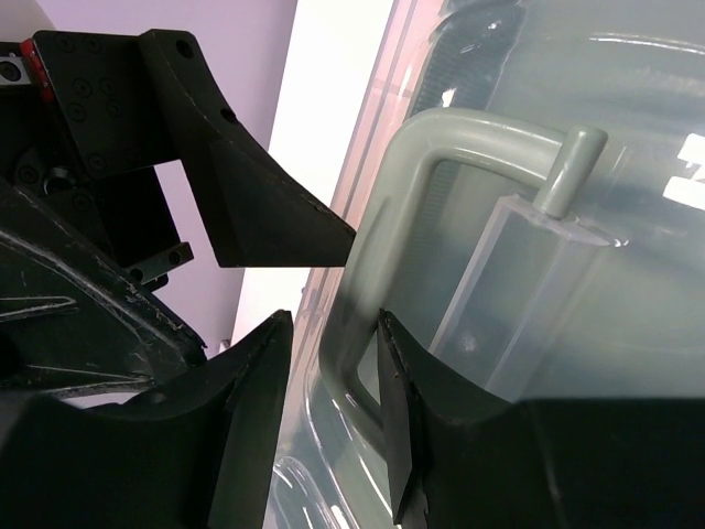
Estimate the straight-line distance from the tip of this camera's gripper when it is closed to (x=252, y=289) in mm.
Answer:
659

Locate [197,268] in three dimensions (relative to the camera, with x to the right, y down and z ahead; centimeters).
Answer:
(-28.8, -0.5, 79.9)

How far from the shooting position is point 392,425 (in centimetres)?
9.6

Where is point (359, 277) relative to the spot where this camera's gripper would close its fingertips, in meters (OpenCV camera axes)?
(0.008, -0.015, -0.012)

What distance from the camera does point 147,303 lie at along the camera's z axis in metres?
0.098

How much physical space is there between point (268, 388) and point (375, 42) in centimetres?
48.8

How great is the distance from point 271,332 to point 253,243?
6.8 cm

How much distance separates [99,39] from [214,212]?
74 millimetres

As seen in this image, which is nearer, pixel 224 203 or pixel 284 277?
pixel 224 203

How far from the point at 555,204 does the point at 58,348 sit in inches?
5.11

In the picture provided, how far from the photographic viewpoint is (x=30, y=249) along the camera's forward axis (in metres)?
0.097

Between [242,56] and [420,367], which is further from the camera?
[242,56]

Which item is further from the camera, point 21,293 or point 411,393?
point 21,293

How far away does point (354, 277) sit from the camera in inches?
5.46

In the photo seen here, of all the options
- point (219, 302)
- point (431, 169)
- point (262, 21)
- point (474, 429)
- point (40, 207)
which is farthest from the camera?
point (219, 302)

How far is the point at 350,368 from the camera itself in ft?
0.484

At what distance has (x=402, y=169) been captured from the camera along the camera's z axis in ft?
0.414

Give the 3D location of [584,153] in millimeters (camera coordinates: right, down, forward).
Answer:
(51, -26, 95)

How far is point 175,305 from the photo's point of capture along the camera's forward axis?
811mm

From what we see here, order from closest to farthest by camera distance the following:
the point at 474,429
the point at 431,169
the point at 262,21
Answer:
1. the point at 474,429
2. the point at 431,169
3. the point at 262,21

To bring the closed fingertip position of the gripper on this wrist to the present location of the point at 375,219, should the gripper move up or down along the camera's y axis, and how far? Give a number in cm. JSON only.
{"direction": "up", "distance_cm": 3.2}

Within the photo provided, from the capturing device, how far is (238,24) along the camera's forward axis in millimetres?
655

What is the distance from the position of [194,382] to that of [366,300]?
6.6 cm

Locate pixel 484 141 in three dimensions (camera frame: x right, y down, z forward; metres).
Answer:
(0.034, -0.034, 0.113)

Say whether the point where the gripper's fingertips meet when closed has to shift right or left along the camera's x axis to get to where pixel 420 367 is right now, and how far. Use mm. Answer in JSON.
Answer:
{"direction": "right", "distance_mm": 21}

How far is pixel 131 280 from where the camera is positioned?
10.1 cm

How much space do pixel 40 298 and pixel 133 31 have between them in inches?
24.96
